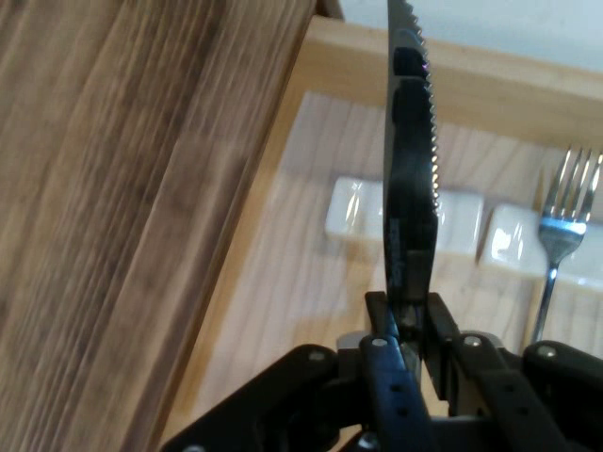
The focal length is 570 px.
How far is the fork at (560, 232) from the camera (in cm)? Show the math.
Actual size ≈ 12.3 cm
Opposite edges: (531, 336), (583, 155)
Size in the image = √((583 - 531)² + (336 - 155)²) = 188 px
Distance from the camera = focal length · actual size / size in the image = 570 · 12.3 / 188 = 37.3 cm
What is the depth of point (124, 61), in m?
0.364
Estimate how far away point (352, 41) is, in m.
0.349
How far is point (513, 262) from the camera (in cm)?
36.9
